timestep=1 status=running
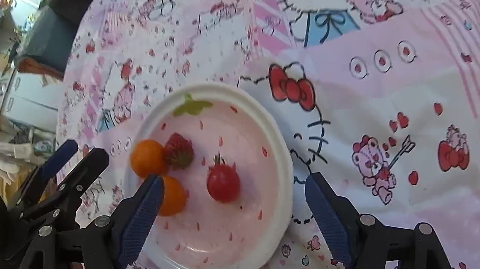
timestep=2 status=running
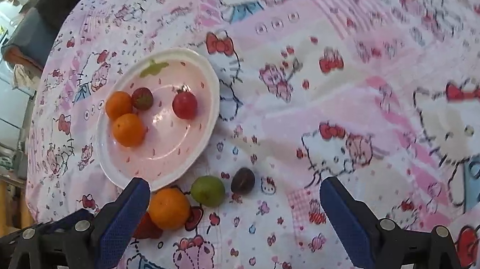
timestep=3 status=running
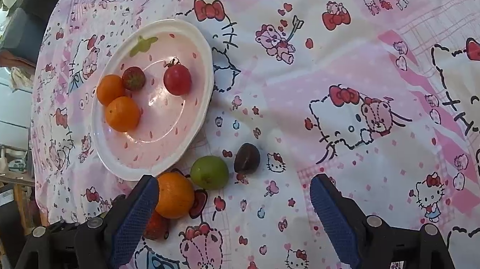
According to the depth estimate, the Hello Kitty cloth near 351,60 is 16.1 centimetres from the camera.
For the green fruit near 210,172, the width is 3.4 centimetres.
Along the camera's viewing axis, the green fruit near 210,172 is 17.9 centimetres out.
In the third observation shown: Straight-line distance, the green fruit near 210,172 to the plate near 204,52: 11.9 centimetres.
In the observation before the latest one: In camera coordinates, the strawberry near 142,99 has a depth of 27.9 centimetres.
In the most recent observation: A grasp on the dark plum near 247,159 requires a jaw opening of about 2.1 centimetres.
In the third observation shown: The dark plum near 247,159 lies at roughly 17.5 centimetres from the camera.
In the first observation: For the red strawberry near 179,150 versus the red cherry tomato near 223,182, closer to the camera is the red cherry tomato.
